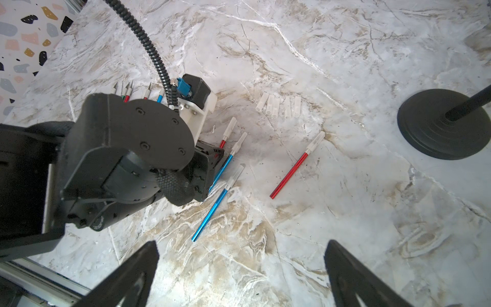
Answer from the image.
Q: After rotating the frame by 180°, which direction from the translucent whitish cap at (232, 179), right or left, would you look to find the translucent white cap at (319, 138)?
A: Left
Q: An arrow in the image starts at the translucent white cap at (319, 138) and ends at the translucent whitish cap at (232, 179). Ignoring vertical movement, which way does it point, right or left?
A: Left
